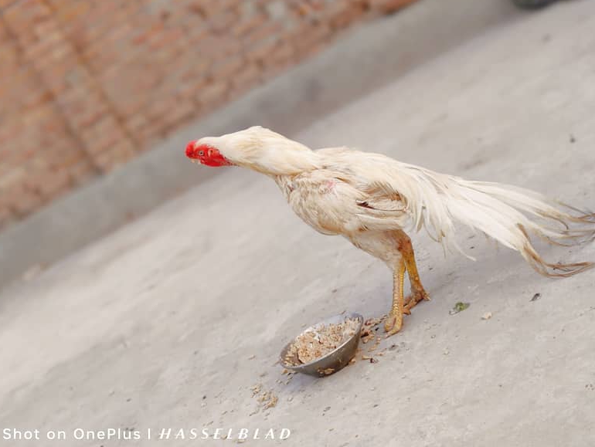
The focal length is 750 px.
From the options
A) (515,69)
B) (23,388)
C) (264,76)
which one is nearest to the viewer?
(23,388)

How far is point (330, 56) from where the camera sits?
903 cm

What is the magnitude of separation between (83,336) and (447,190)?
3.43 meters

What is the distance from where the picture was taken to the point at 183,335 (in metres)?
5.01

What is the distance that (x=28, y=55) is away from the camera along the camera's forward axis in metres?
8.21

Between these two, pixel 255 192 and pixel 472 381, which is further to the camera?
pixel 255 192

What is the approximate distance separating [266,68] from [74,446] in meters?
5.85

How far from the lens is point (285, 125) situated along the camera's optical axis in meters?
9.09

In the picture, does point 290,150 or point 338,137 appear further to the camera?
point 338,137

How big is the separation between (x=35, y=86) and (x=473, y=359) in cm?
671

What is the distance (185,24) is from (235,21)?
58cm

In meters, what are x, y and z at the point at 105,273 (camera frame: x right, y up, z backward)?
(-1.85, -0.48, -7.22)

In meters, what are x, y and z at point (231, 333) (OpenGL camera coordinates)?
(-0.41, -0.69, -4.67)

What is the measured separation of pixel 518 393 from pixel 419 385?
457mm

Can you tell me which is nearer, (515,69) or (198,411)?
(198,411)

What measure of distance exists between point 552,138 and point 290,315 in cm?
219

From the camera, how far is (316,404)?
3419 millimetres

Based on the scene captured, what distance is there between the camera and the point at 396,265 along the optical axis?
3.61 m

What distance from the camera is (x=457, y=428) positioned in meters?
2.78

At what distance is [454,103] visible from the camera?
282 inches

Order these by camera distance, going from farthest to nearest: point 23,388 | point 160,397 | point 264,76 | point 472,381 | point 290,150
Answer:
point 264,76 → point 23,388 → point 160,397 → point 290,150 → point 472,381

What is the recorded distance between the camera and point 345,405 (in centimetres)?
329

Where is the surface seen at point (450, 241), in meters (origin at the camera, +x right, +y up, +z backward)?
(0.68, -0.08, -3.36)
